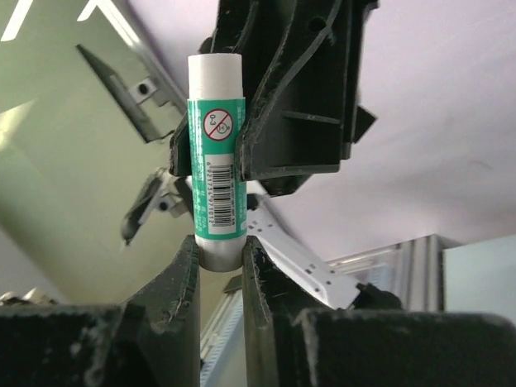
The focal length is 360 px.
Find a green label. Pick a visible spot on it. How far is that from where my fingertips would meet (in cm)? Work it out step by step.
Where the fingertips would meet: at (224, 241), depth ≈ 14.9 cm
Green label: at (216, 116), depth ≈ 11.2 cm
Ahead = object depth - fingertip depth = 11.2 - 14.9 = -3.7 cm
Right of the fingertips ≈ -0.2 cm
Down from the fingertips ≈ -4.4 cm
Straight-line distance = sqrt(ahead^2 + right^2 + down^2) = sqrt((-3.7)^2 + (-0.2)^2 + (-4.4)^2) = 5.8 cm
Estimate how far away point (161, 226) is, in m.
1.321
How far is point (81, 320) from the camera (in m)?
0.034
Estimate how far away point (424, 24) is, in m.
0.523
